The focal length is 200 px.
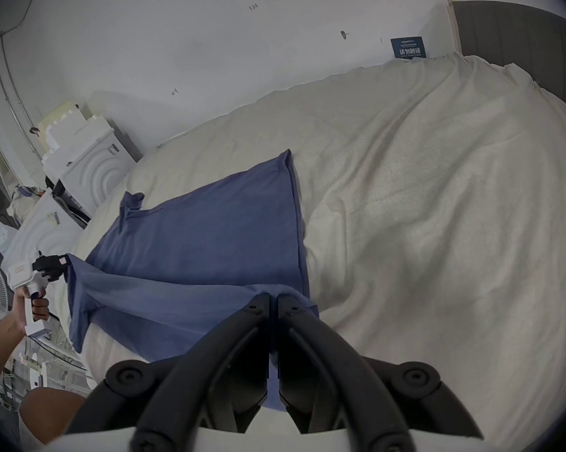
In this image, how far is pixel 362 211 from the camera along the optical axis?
209 millimetres

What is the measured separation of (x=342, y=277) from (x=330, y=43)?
1.004 meters

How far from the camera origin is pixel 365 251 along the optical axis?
0.593ft

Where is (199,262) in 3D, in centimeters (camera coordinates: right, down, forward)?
(-10.9, 5.0, 24.8)

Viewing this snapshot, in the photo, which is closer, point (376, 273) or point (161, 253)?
point (376, 273)

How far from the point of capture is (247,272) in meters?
0.213

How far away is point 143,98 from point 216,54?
1.994 ft

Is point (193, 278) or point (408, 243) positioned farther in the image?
point (193, 278)

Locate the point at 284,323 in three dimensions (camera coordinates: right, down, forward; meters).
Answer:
(0.001, 0.042, 0.080)

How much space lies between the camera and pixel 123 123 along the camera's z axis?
1062 mm

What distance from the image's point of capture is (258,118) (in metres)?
0.560

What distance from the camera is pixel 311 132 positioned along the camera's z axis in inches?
14.19

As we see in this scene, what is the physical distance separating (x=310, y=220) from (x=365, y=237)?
0.215 feet

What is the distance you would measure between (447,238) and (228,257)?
0.239 m

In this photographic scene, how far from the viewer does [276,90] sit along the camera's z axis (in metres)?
0.792

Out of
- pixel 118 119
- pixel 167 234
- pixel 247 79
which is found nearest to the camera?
pixel 167 234

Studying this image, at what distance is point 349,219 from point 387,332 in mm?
120

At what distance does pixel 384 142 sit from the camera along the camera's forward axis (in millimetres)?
254

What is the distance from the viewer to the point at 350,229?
0.203 meters

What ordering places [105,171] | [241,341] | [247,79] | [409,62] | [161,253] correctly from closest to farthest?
[241,341] → [161,253] → [409,62] → [247,79] → [105,171]

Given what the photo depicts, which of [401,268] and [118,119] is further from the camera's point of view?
[118,119]

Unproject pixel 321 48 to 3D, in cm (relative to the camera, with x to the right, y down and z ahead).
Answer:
(18.7, -81.0, 66.9)

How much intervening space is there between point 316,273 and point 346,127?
273mm
